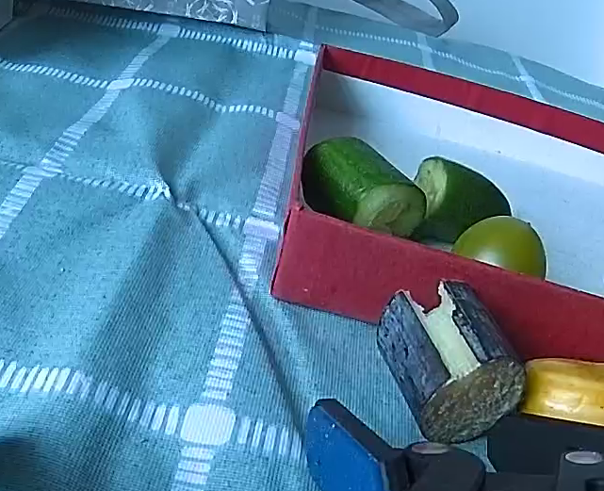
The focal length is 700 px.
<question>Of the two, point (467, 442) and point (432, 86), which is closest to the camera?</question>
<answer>point (467, 442)</answer>
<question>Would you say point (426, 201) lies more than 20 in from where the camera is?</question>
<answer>no</answer>
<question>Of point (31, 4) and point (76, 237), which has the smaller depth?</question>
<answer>point (76, 237)</answer>
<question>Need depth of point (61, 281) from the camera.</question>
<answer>around 8.3 in</answer>
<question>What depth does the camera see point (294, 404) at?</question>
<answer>around 7.6 in</answer>
